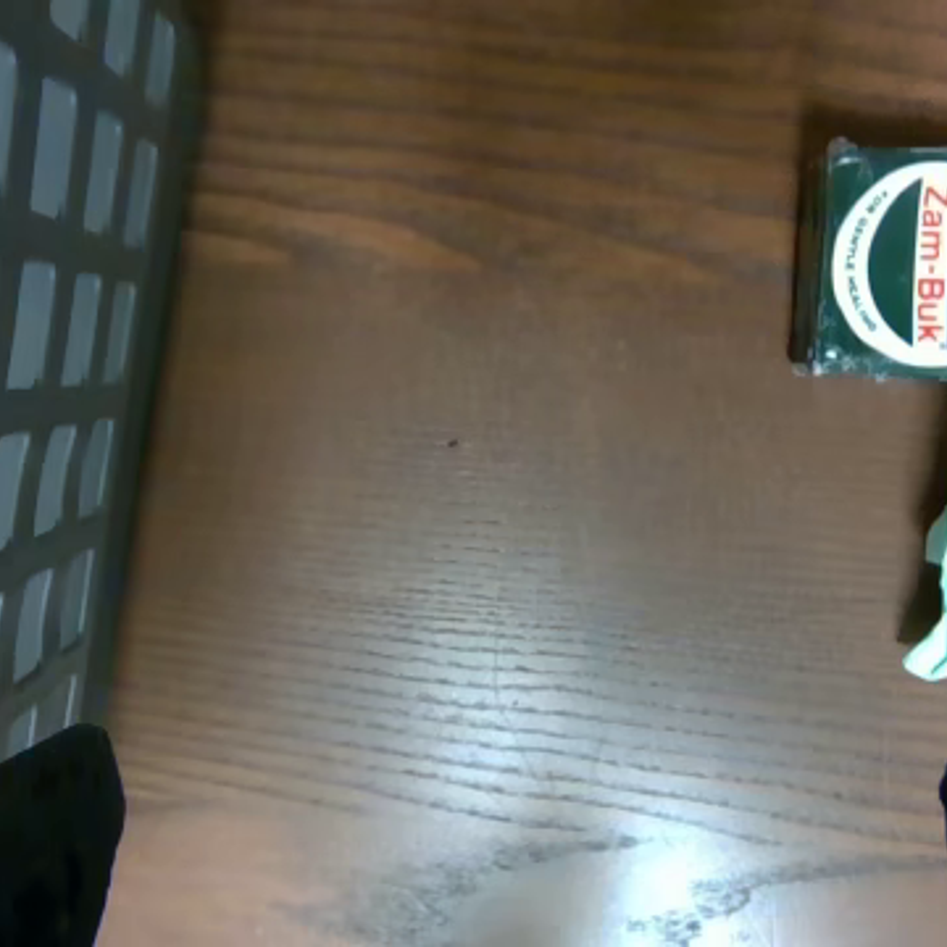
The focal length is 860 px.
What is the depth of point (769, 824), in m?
0.28
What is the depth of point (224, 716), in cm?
28.7
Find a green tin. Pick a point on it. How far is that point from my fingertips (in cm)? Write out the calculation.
Where the fingertips would meet: at (514, 777), depth ≈ 9.5 cm
Green tin: at (924, 251), depth ≈ 23.2 cm
Forward = object depth - fingertip depth = 23.2 - 9.5 = 13.7 cm
Right of the fingertips ≈ 11.0 cm
Down from the fingertips ≈ -9.5 cm
Straight-line distance = sqrt(forward^2 + right^2 + down^2) = sqrt(13.7^2 + 11.0^2 + (-9.5)^2) = 20.0 cm
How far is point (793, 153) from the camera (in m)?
0.26
